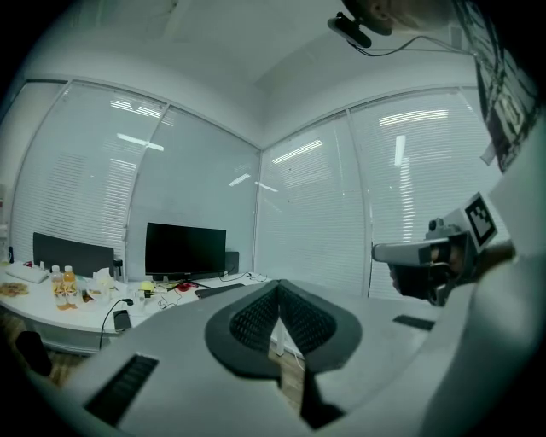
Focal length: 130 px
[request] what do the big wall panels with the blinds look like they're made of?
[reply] Glass, by the look
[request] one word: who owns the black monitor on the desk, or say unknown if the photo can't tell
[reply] Unknown
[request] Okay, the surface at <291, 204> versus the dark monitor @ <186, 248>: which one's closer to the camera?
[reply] dark monitor @ <186, 248>
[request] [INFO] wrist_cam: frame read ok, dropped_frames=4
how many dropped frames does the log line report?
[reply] The log reports 4 dropped frames.
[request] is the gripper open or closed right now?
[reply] The gripper looks closed or nearly so, with its finger tips together.
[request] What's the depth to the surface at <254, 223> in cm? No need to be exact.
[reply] 159
